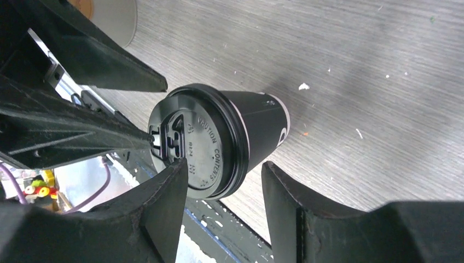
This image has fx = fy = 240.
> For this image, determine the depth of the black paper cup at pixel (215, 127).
The distance between the lens and the black paper cup at pixel (215, 127) is 148 millimetres.
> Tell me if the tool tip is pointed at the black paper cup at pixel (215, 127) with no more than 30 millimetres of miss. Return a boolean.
true
